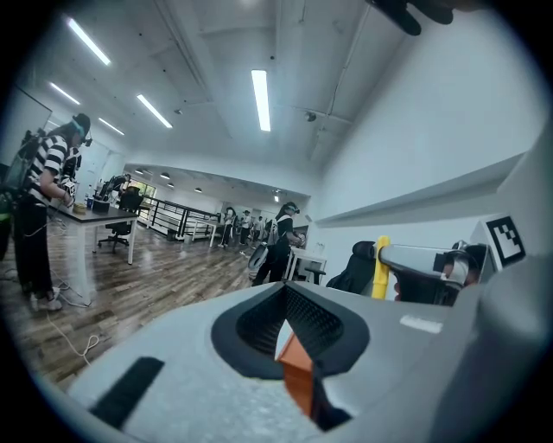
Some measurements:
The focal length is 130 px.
Input: Check the photo: how much farther is the spot at x=221, y=201 than the spot at x=289, y=178? Report lengths in feet. Number only.
Output: 4.5
Input: From the camera's point of view, which is nearer: the spot at x=245, y=110 or the spot at x=377, y=207?
Output: spot at x=377, y=207
Input: depth check: the spot at x=219, y=277 vs the spot at x=315, y=241, which is farther
Output: spot at x=315, y=241
